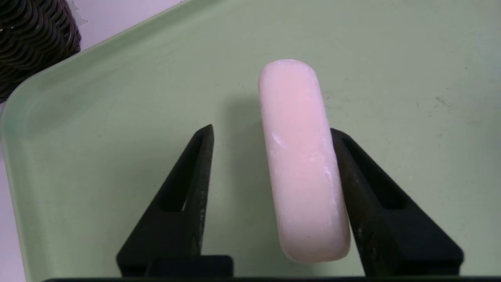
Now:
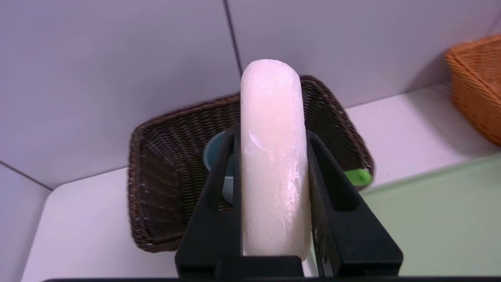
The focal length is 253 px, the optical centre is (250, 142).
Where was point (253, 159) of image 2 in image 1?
moved
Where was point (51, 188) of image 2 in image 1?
out of view
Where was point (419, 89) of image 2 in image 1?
out of view
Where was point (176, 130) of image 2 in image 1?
out of view
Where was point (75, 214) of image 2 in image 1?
out of view
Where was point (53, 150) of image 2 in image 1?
out of view
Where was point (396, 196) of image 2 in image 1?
[184, 37]
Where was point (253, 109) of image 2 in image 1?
moved
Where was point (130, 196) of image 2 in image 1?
out of view
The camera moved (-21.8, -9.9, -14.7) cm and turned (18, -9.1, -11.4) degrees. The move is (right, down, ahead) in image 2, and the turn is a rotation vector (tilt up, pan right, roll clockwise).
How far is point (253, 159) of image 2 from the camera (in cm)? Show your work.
Match in image 1: it moved, so can't triangulate
Depth ≈ 14.8 cm
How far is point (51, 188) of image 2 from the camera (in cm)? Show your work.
Match in image 1: out of view, so can't triangulate
Depth ≈ 47.3 cm
